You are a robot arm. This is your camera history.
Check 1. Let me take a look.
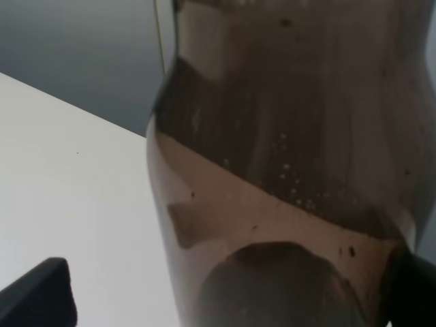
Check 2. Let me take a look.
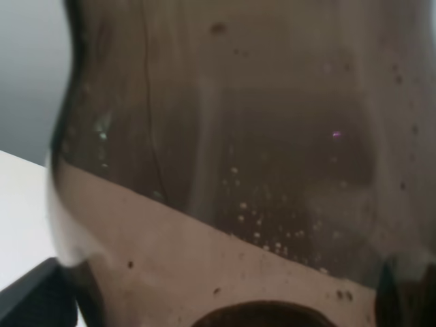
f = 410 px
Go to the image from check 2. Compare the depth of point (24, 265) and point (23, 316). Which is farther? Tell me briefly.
Point (24, 265) is the more distant one.

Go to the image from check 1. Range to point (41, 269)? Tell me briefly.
11.0 cm from the camera.

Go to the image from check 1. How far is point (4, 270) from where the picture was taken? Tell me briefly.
It's about 28.4 cm away.

